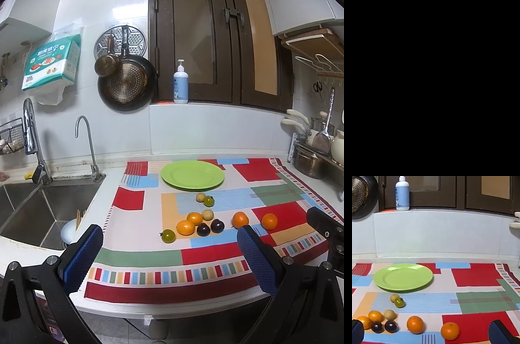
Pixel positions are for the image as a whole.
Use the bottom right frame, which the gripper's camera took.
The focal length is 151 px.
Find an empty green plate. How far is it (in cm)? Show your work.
Pixel: (403, 277)
Edge pixels: (373, 279), (433, 276)
Size in the image = √((433 - 373)² + (279 - 276)²) = 60 px
Actual size ≈ 22.1 cm
Depth = focal length × actual size / size in the image = 151 × 22.1 / 60 = 55.6 cm
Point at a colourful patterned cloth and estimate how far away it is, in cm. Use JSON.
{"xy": [475, 276], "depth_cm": 58.6}
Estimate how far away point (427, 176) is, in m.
0.597
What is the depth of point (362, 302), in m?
0.427
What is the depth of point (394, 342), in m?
0.298
